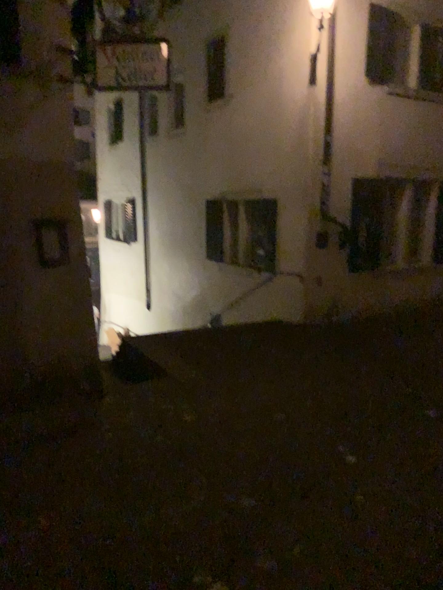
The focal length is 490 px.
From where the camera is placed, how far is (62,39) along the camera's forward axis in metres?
4.38

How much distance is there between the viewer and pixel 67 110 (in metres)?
4.53

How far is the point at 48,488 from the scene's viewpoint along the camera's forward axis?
3.10 meters

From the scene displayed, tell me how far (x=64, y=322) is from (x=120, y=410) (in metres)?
0.99

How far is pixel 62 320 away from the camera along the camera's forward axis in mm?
4625

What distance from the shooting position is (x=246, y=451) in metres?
3.94

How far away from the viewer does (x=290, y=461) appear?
3.83 metres

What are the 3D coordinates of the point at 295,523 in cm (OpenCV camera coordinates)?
(46, 143, 298)

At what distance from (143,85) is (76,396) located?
10.2ft

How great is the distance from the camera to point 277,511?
3100 mm

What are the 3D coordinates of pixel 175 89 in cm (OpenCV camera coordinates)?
(-43, -188, 464)

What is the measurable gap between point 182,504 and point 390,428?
2362 mm

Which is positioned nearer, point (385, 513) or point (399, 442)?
point (385, 513)

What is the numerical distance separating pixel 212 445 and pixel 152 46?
11.7 feet

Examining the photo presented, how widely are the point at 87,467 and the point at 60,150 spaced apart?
2.81 metres

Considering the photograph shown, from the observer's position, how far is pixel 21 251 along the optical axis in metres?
4.22

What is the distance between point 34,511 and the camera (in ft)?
9.23

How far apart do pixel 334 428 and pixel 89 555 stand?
8.70 feet

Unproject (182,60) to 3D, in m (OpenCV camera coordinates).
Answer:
(-0.37, -2.19, 4.69)
